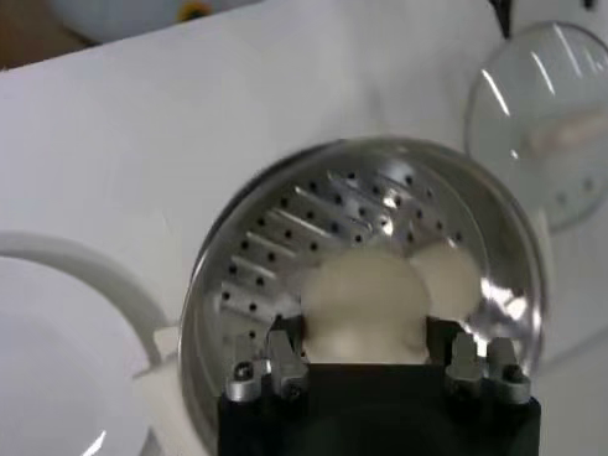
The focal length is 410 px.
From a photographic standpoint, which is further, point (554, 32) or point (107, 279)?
point (554, 32)

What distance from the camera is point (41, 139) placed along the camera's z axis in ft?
1.427

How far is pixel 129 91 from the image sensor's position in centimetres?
44.5

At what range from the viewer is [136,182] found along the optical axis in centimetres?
45.6

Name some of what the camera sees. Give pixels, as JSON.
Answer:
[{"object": "steamed baozi", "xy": [364, 304]}]

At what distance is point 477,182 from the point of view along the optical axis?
31.4 centimetres

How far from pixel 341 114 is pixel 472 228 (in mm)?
212

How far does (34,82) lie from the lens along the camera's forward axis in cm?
42.9

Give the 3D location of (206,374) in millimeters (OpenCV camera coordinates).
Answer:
(-75, 114, 324)

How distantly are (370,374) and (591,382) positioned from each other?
0.577m

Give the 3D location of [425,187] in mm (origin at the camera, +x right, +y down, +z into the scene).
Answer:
(113, -37, 368)

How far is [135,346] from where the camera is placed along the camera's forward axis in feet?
1.527

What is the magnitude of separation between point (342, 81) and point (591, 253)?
46.4 cm

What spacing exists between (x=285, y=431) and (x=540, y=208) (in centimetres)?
55.6

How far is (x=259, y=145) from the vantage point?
47.6 cm

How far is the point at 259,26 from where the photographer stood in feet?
1.515

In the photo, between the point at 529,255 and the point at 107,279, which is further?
the point at 107,279

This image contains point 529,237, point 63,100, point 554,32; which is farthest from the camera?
point 554,32
